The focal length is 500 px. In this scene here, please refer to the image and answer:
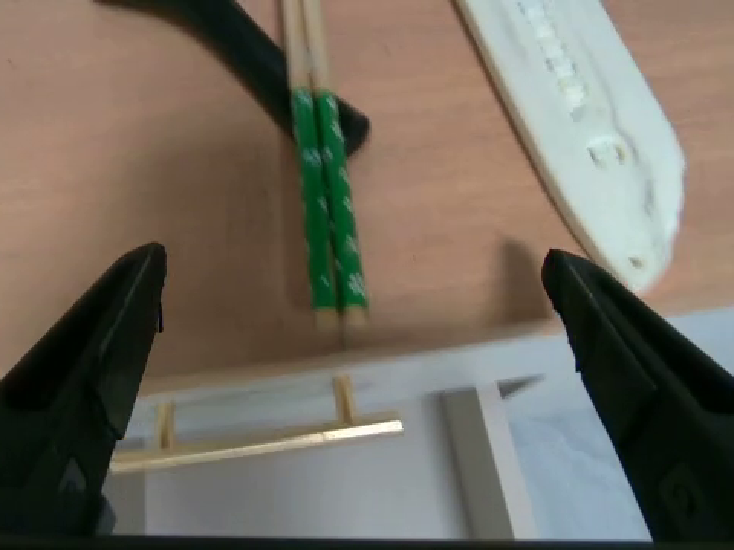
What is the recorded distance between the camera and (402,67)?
0.193 m

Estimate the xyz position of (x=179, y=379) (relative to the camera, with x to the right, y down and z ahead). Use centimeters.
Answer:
(-5.8, 3.2, 14.9)

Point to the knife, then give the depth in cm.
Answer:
[575, 124], 18.0 cm

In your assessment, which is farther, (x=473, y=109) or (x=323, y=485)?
(x=323, y=485)

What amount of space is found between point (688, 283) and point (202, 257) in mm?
160

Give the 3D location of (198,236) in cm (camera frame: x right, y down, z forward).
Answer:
(-5.7, -1.3, 16.3)

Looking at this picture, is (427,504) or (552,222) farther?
(427,504)

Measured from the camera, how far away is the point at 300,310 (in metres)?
0.158

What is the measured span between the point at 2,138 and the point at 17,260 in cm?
5.3

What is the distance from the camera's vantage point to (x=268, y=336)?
0.155 metres

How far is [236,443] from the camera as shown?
25.1 cm

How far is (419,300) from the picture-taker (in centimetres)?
16.5

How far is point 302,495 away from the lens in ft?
1.707

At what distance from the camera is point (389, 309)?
16.3 centimetres

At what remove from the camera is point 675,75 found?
205 mm

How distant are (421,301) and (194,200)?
8.4 cm

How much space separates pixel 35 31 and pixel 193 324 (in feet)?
0.491
